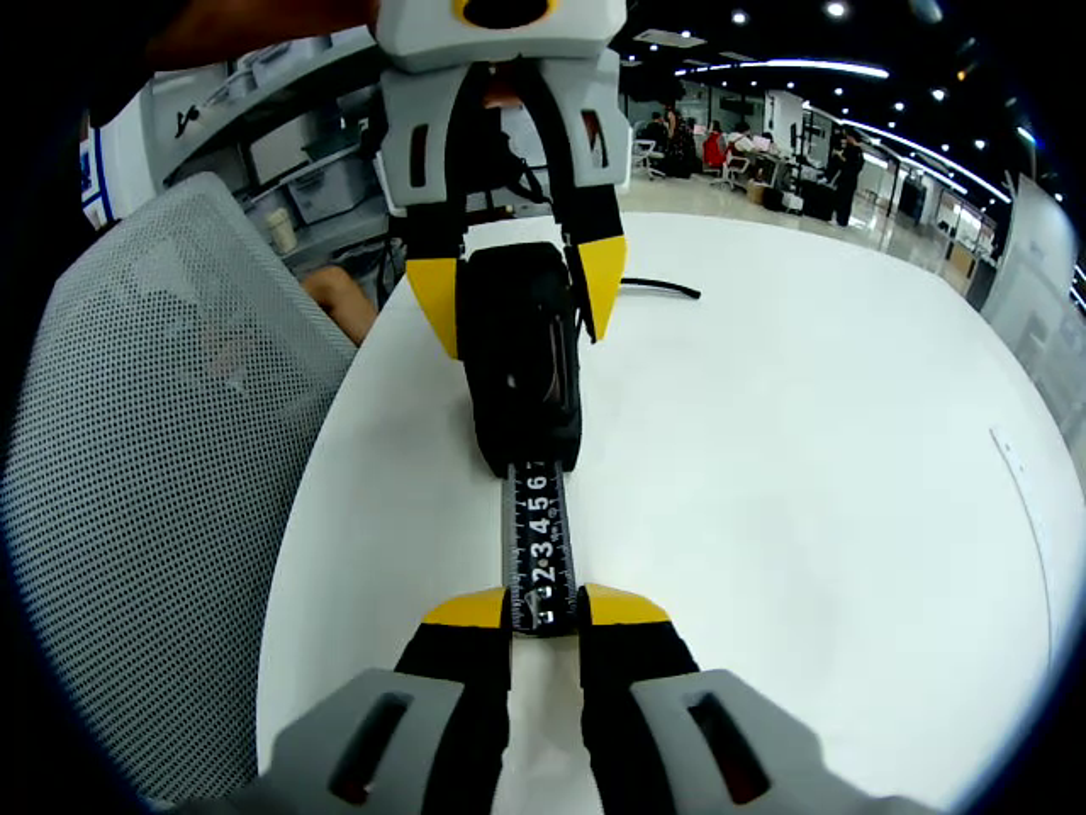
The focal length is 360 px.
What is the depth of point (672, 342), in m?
0.224
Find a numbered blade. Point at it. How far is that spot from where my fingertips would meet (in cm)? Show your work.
Where the fingertips would meet: pixel (559, 583), depth ≈ 12.5 cm
Numbered blade: pixel (537, 539), depth ≈ 12.6 cm
Forward = object depth − fingertip depth = 12.6 − 12.5 = 0.1 cm
Right of the fingertips ≈ -0.8 cm
Down from the fingertips ≈ -1.8 cm
Straight-line distance = √(forward² + right² + down²) = √(0.1² + (-0.8)² + (-1.8)²) = 2.0 cm
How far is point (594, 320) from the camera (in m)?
0.148
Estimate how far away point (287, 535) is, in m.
0.143
